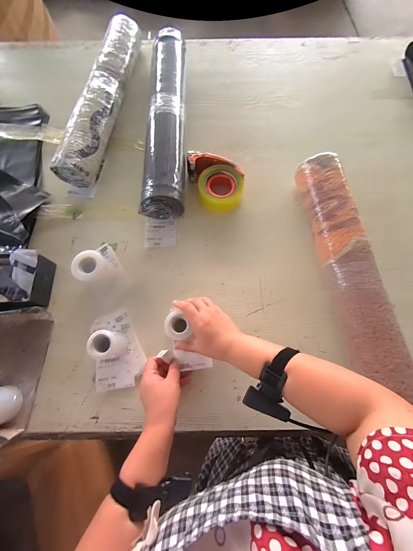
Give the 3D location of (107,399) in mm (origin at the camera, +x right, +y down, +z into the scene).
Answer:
(-197, 247, 444)

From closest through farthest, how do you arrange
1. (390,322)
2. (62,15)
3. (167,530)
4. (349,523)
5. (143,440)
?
(349,523) < (167,530) < (143,440) < (390,322) < (62,15)

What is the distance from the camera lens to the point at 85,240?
1.813 ft

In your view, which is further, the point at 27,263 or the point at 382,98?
the point at 382,98

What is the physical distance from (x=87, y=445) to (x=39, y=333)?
0.690 m

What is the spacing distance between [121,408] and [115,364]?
0.084m

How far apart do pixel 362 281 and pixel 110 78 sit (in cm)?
82.6

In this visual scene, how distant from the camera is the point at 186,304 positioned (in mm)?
424

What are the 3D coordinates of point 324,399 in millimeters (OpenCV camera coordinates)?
(155, 162, 293)

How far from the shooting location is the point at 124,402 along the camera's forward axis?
444mm

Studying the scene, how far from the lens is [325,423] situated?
295 millimetres

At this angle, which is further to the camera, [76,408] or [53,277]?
[53,277]

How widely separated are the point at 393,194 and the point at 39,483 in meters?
1.276

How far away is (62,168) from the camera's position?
53.1 cm

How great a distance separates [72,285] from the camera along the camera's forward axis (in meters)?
0.513

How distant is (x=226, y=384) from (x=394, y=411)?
0.274m

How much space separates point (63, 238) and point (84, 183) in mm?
153

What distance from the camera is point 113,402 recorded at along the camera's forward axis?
17.46 inches

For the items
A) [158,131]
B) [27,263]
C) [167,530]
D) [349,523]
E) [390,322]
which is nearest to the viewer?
[349,523]

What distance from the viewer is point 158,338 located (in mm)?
479

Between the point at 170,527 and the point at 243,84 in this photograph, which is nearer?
the point at 170,527

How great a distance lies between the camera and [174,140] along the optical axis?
56.2cm

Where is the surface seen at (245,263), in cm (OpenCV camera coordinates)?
(9.3, -3.0, 53.1)
